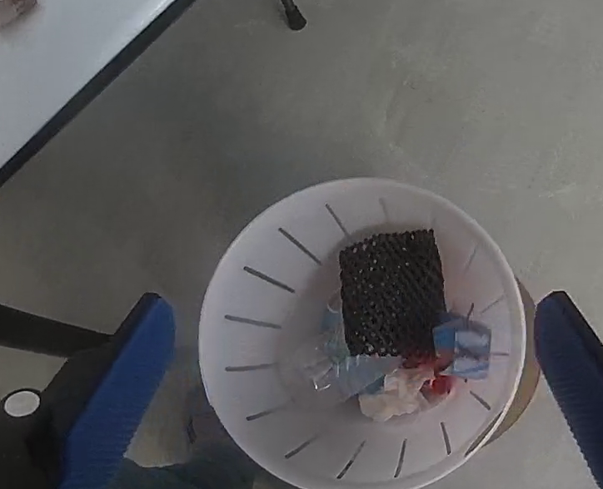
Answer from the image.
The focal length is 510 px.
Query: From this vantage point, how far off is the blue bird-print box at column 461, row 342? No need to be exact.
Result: about 17 inches
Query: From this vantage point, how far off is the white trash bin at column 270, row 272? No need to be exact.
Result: about 19 inches
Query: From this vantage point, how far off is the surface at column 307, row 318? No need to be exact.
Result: about 22 inches
